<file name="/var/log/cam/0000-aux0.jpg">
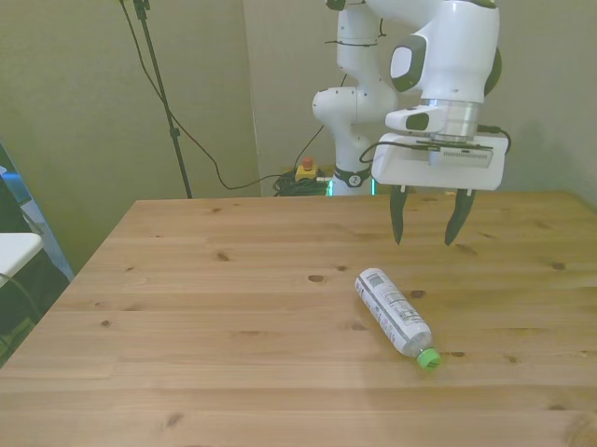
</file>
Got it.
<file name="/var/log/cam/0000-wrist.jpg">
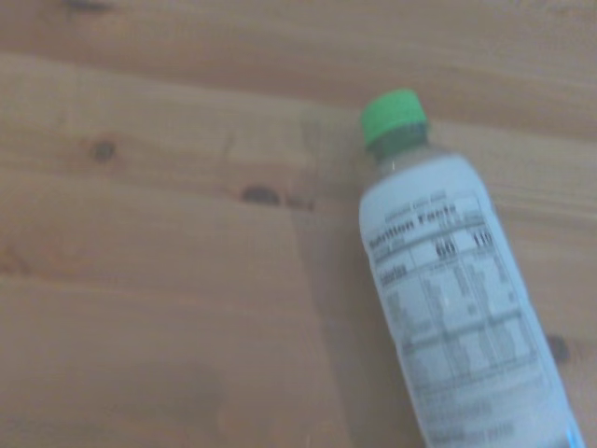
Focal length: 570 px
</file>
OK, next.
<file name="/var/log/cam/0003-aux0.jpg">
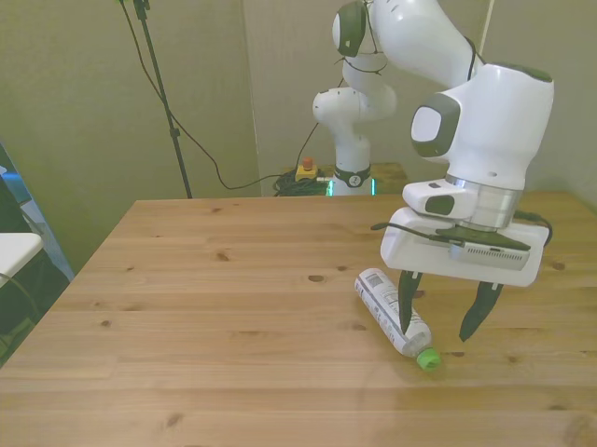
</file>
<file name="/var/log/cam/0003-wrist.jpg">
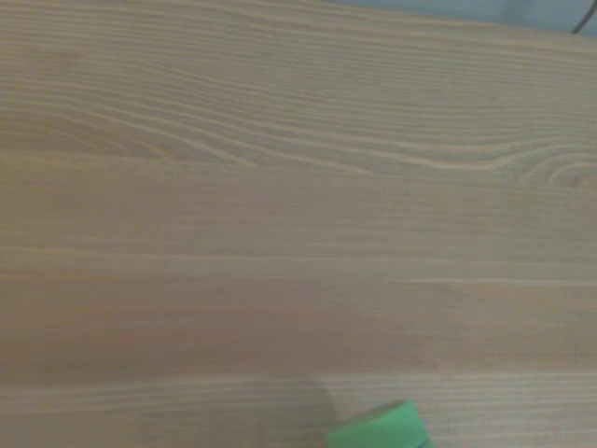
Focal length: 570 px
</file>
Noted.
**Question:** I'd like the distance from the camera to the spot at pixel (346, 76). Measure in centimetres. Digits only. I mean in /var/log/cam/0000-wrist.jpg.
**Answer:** 32

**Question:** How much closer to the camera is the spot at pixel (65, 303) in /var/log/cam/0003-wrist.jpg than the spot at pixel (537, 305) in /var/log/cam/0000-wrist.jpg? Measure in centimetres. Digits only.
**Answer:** 9

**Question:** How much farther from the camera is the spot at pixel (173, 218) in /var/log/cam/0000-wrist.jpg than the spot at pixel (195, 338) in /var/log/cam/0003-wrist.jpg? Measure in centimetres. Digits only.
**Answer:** 7

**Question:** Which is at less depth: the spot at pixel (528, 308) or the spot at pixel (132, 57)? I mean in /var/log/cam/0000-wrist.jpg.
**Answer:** spot at pixel (528, 308)

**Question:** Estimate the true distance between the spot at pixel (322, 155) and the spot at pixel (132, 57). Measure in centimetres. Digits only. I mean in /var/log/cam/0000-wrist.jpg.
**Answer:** 11

